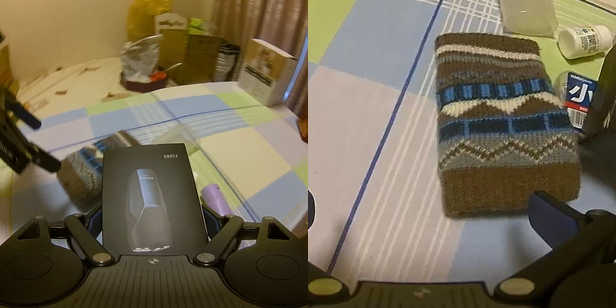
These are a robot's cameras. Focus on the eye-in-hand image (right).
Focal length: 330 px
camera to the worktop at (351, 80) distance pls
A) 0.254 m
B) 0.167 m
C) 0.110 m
A)
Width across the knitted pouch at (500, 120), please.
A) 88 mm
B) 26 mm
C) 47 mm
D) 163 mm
A)
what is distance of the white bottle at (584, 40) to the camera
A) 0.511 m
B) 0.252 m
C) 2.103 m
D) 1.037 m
B)
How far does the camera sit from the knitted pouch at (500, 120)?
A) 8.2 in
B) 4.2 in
A)
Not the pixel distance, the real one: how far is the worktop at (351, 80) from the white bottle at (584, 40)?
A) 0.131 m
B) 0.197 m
B)
